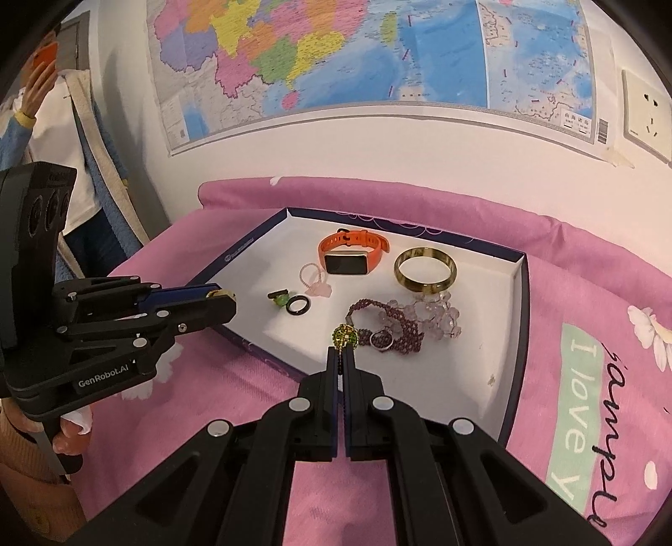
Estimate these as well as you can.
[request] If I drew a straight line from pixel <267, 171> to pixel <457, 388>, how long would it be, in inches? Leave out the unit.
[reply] 18.0
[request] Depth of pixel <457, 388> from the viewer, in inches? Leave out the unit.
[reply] 6.1
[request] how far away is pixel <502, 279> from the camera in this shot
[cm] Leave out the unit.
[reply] 21.9
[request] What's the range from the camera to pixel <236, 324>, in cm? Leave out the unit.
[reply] 22.8
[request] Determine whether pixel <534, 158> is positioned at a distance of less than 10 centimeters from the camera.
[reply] Nope
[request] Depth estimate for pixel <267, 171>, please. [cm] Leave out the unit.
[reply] 43.5
